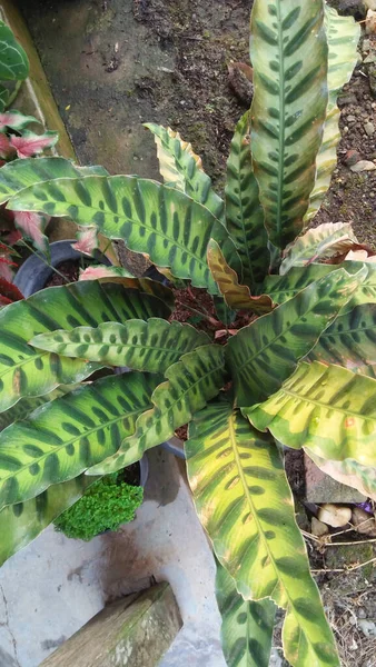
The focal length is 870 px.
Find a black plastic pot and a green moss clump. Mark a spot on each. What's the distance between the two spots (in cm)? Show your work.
Black plastic pot: at (42, 271), depth: about 149.4 cm
Green moss clump: at (100, 508), depth: about 138.4 cm
Difference across the image: about 39.9 cm
Depth difference = 149.4 - 138.4 = 11.0 cm
Distance = sqrt(difference across the image^2 + depth difference^2) = sqrt(39.9^2 + 11.0^2) = 41.4 cm
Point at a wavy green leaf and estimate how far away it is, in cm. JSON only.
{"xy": [137, 220], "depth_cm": 116.1}
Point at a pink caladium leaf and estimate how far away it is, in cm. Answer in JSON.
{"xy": [104, 272], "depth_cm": 127.0}
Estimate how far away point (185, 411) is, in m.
1.183
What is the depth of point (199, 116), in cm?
169.1
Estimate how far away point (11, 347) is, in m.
1.090
